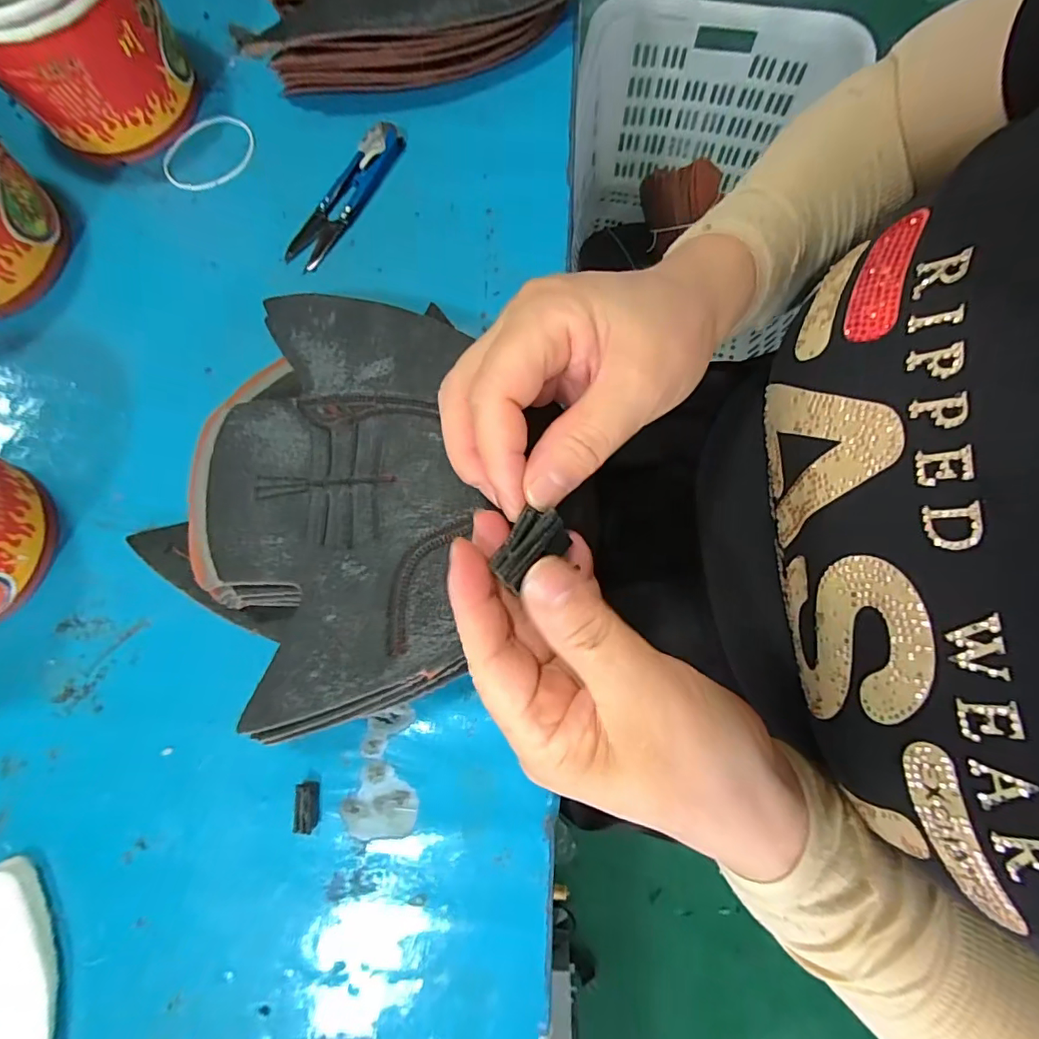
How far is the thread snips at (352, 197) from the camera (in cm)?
31.3
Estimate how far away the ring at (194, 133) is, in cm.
32.7
